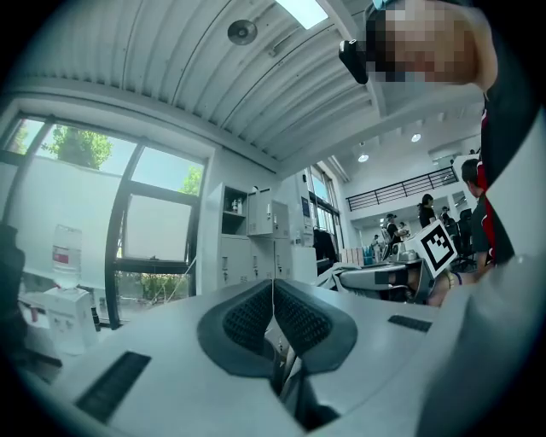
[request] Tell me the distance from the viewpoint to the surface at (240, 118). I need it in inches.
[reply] 62.7
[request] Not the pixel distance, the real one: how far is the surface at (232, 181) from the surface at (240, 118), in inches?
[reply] 37.8
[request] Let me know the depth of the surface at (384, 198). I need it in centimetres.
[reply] 477.4
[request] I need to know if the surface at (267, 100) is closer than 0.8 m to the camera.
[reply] no
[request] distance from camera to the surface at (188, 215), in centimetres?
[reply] 164.1
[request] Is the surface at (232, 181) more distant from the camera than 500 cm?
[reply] no
